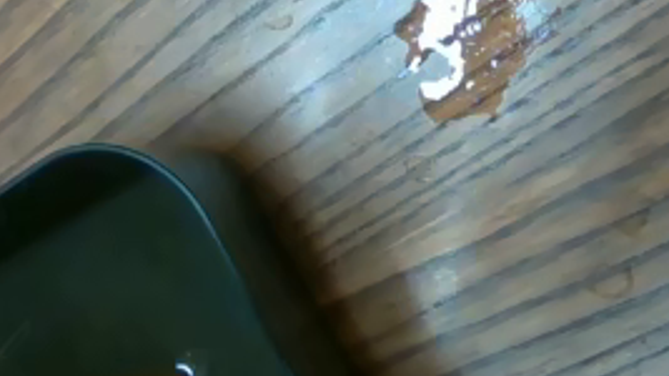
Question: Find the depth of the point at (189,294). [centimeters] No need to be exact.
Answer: 20 centimetres

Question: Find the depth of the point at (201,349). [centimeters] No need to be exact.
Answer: 20 centimetres

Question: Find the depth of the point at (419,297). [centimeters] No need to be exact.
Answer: 19 centimetres

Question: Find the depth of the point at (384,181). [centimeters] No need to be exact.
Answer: 19 centimetres

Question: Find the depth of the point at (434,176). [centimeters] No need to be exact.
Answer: 19 centimetres

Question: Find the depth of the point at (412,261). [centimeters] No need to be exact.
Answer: 19 centimetres

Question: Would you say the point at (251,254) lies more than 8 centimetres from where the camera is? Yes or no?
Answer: yes

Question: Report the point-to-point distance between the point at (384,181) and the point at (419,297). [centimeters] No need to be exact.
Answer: 3 centimetres

